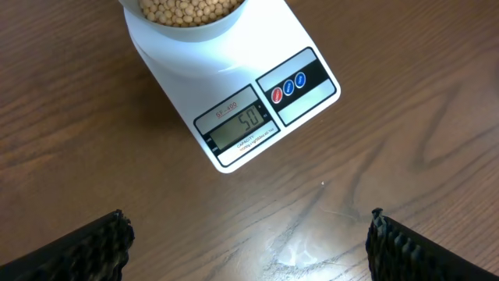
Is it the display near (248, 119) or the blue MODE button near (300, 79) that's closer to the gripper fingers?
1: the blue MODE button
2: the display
2

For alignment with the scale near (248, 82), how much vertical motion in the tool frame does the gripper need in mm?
14 millimeters up

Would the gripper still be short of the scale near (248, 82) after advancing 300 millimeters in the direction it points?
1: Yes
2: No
2

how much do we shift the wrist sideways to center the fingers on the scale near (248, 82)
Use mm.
3 millimeters to the left

